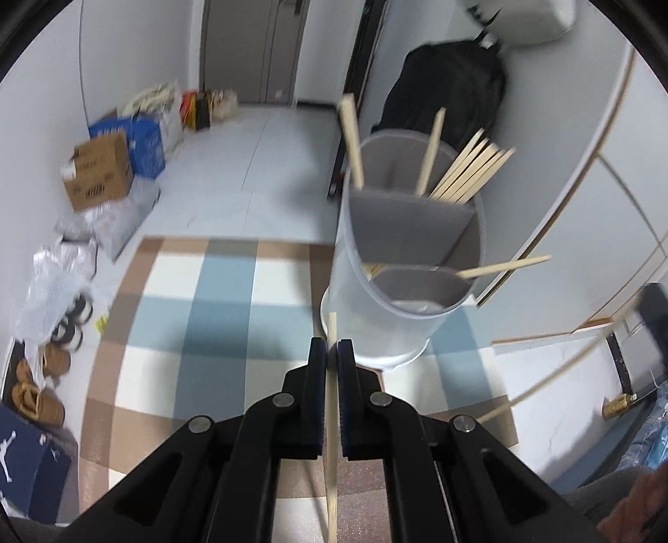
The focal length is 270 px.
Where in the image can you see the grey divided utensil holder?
[410,264]

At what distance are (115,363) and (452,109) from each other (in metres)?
0.533

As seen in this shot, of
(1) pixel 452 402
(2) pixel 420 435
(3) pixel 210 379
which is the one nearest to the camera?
(2) pixel 420 435

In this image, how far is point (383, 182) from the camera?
0.721 feet

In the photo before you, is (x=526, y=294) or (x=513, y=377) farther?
(x=513, y=377)

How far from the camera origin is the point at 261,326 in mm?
270

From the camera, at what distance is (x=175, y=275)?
11.26 inches

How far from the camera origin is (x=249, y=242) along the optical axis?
1.132 feet

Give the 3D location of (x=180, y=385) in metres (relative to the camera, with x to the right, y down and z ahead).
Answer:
(-0.147, 0.108, 0.208)

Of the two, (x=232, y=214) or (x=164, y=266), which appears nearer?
(x=164, y=266)

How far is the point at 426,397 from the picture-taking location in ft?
0.811

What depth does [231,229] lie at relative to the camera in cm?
94.1

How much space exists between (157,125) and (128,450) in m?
1.330

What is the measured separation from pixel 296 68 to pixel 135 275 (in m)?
2.289

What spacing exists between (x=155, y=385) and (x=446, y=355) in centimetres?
31.7

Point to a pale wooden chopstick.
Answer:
(331, 425)

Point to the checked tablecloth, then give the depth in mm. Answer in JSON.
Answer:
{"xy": [225, 299], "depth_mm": 283}

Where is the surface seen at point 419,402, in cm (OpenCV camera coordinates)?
(8.8, 13.3, 24.3)

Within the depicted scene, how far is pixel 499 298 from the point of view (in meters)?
0.467

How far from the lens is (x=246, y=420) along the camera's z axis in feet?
0.212
